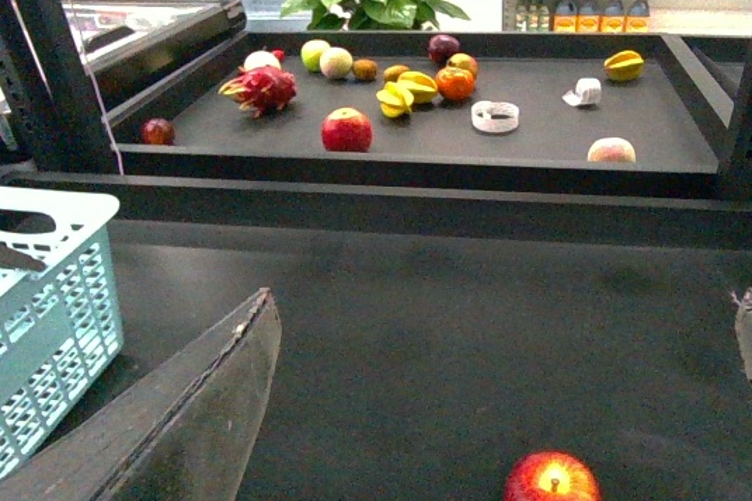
If I wanted my jaws lined up with the red apple, how far would I slide sideways, in millimetres? No need to be exact.
Lining my fingers up with the red apple takes a sideways move of 72 millimetres right.

Tell me the distance between the camera and the red apple. (in millimetres) No need to be exact.
Along the camera's viewing axis, the red apple is 444 millimetres out.

Vertically, in the tool's frame, how far is it from the tool tip's line to the red apple, in millimetres? No need to be exact.
Aligning the fingers with the red apple, as seen in the wrist camera, takes a vertical move of 364 millimetres down.

